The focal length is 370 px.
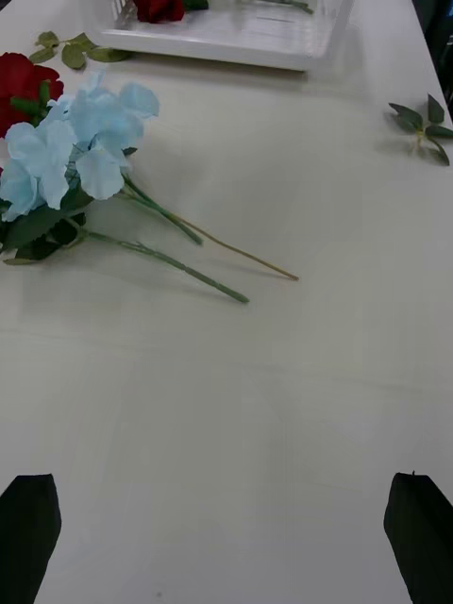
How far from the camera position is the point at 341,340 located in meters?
0.33

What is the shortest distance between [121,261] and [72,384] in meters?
0.12

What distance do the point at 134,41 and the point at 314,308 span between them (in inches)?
18.32

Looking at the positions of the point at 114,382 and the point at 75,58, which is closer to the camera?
the point at 114,382

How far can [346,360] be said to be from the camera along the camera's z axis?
317mm

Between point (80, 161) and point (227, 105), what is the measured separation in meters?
0.29

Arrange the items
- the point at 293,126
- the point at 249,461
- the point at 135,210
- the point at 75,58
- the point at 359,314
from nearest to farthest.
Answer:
the point at 249,461 → the point at 359,314 → the point at 135,210 → the point at 293,126 → the point at 75,58

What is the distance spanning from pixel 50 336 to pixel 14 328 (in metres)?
0.03

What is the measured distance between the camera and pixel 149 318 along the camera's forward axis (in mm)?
327

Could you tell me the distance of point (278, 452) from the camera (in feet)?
0.90

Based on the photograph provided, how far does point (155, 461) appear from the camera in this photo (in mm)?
267

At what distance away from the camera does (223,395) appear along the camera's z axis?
0.967ft

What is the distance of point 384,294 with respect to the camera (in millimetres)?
355

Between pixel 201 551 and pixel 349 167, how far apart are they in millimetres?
426

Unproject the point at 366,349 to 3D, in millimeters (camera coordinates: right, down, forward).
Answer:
(125, 42, 324)

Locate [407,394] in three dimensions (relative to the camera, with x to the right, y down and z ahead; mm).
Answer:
(151, 76, 305)

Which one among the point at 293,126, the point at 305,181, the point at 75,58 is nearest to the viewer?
the point at 305,181

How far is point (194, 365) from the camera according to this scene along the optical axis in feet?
1.00

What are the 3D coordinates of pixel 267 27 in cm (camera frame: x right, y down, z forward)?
(7.2, -45.9, 61.1)

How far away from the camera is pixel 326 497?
26.1 centimetres

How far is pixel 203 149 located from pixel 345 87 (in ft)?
0.87

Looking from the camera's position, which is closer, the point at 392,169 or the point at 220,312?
the point at 220,312

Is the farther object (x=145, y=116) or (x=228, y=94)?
(x=228, y=94)
